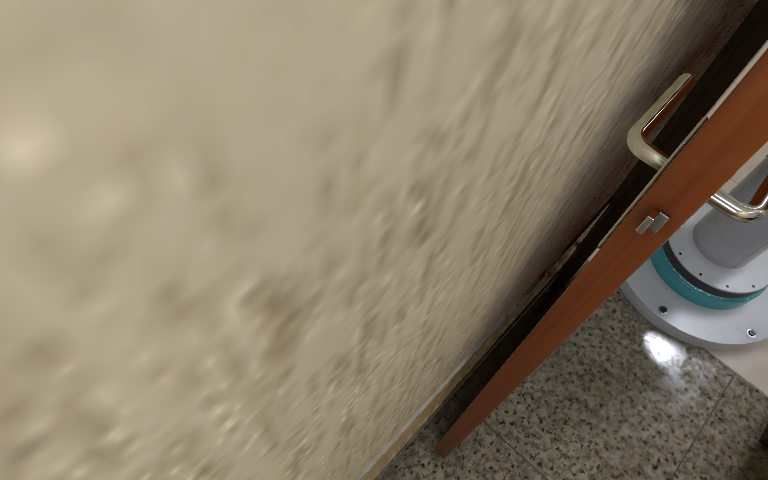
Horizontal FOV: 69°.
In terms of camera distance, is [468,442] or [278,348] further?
[468,442]

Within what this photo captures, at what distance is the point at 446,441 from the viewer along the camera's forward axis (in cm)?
124.2

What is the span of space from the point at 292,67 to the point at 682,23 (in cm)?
43.1

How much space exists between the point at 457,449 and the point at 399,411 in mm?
716

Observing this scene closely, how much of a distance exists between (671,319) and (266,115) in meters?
1.68

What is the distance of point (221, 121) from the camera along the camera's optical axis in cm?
10.2

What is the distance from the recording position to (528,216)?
18.79 inches

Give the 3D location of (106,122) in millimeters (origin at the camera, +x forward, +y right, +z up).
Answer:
(83, -41, 17)

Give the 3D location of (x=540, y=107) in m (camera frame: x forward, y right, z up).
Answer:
(0.270, 0.076, 0.064)

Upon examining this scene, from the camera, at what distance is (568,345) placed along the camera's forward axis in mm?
1538

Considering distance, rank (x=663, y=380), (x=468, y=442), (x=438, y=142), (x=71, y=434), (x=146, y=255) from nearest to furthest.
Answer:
(x=146, y=255)
(x=71, y=434)
(x=438, y=142)
(x=468, y=442)
(x=663, y=380)

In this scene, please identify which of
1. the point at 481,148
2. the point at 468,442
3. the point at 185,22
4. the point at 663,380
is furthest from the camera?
the point at 663,380

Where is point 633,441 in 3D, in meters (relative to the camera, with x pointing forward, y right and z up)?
(1.420, 0.635, -0.513)

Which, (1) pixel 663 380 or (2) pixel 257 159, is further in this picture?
(1) pixel 663 380

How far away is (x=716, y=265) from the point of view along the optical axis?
1540 mm

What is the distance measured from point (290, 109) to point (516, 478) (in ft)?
4.66

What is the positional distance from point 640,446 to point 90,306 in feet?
5.16

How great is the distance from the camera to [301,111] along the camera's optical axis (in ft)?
0.39

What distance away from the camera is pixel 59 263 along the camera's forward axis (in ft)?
0.31

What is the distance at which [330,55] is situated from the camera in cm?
11.4

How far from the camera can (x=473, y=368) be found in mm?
1411

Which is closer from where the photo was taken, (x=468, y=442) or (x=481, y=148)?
(x=481, y=148)

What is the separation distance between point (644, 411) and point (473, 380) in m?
0.45
